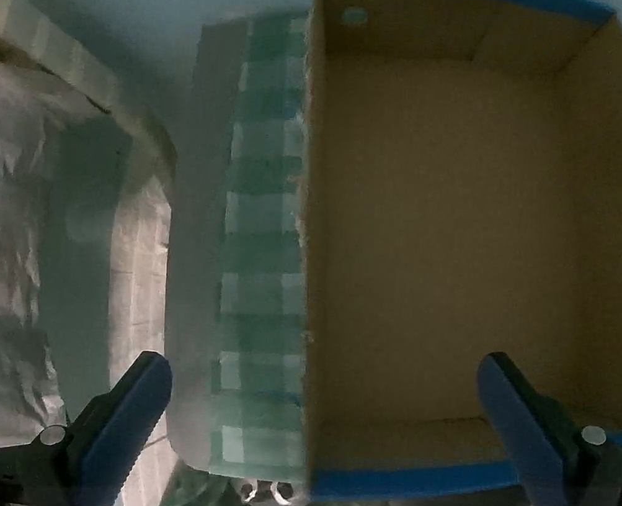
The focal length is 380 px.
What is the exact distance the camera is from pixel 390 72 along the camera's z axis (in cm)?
27.4

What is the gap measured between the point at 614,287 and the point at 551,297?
0.052m

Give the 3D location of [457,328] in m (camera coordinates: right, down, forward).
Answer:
(0.103, 0.054, 0.252)

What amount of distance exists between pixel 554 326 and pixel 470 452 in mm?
126

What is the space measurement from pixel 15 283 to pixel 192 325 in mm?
203

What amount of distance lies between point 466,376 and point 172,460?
0.792 metres

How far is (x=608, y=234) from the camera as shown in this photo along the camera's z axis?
0.218 meters

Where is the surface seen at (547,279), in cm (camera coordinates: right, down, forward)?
(17.9, 2.1, 24.9)

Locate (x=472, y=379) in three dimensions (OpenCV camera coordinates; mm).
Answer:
(116, 92, 248)

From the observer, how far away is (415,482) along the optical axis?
0.160 m

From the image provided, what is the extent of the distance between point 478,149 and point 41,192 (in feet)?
1.357

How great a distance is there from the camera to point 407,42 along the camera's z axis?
0.255 m

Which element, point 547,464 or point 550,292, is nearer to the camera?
point 547,464

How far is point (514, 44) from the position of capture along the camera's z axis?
23.3 centimetres

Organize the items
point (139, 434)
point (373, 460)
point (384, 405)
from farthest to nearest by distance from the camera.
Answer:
1. point (384, 405)
2. point (373, 460)
3. point (139, 434)

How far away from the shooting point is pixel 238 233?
27.6 cm

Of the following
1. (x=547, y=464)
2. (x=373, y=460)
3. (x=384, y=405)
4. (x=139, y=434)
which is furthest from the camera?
(x=384, y=405)

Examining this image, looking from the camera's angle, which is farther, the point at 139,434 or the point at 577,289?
the point at 577,289

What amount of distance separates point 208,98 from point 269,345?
20.4cm

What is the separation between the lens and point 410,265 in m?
0.259

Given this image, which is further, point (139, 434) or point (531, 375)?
point (531, 375)

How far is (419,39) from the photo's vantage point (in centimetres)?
25.0

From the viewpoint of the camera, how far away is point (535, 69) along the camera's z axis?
0.843 feet
